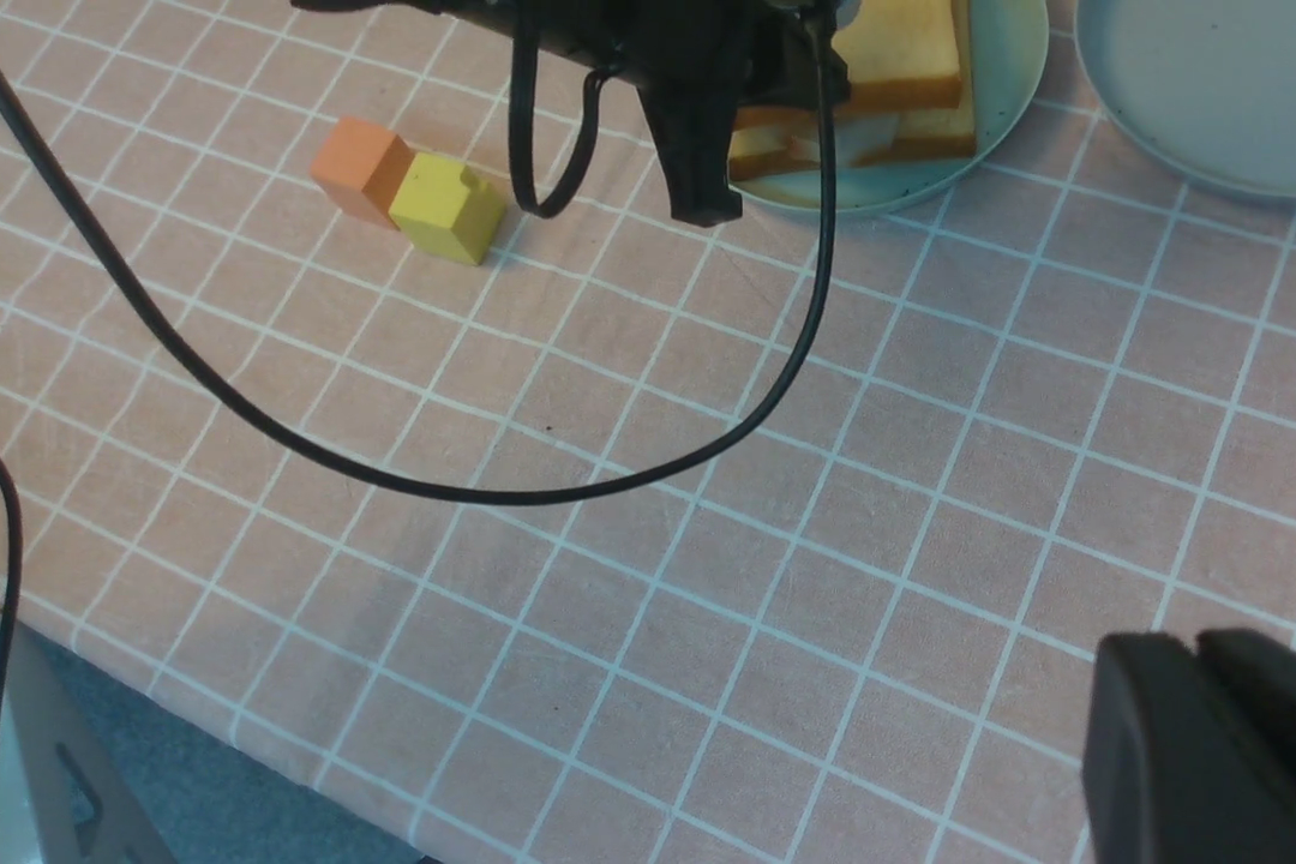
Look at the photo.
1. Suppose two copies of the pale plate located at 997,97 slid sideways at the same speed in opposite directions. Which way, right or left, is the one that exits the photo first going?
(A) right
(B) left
A
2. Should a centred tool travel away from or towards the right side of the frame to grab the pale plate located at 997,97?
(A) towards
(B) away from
A
